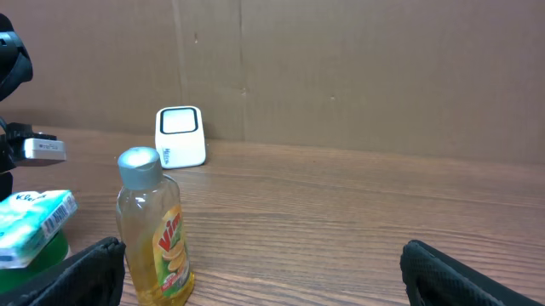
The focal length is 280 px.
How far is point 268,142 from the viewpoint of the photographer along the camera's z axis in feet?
2.140

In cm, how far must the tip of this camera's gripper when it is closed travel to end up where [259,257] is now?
25.8

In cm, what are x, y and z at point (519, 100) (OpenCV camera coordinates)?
(47.1, -9.7, 51.8)

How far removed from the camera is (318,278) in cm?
30.7

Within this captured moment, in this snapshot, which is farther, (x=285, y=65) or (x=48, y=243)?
(x=285, y=65)

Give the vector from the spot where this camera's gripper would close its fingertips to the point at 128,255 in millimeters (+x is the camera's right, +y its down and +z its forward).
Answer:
(-123, 55, 144)

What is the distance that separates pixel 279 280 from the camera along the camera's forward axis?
30.4 centimetres

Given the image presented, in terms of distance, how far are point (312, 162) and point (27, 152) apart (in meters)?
0.435

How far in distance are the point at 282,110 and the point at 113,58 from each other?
1.352 ft

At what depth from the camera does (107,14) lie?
0.596 m

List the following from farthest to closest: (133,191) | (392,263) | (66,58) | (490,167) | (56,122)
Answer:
(56,122) → (66,58) → (490,167) → (392,263) → (133,191)

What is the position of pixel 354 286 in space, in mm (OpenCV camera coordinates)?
(92, 146, 298)

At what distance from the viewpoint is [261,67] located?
1.910ft

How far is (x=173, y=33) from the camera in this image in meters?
0.586

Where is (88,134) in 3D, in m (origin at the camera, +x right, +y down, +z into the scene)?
(-0.460, -0.043, 0.692)

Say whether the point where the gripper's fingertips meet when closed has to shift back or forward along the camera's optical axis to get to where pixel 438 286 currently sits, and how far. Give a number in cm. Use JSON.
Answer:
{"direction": "back", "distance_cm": 1.8}

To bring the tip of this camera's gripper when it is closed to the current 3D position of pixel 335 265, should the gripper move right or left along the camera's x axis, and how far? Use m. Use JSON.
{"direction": "right", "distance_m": 0.078}

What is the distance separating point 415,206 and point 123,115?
26.75 inches

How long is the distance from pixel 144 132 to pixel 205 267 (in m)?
0.494

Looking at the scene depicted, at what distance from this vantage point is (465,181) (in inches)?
19.58

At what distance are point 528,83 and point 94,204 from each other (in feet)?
2.560

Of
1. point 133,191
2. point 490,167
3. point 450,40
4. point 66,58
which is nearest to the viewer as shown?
point 133,191

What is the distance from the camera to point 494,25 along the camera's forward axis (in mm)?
477

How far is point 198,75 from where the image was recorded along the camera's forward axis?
61.5 centimetres

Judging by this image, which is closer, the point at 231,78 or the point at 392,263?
the point at 392,263

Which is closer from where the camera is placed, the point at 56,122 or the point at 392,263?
the point at 392,263

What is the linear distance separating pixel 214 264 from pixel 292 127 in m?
0.374
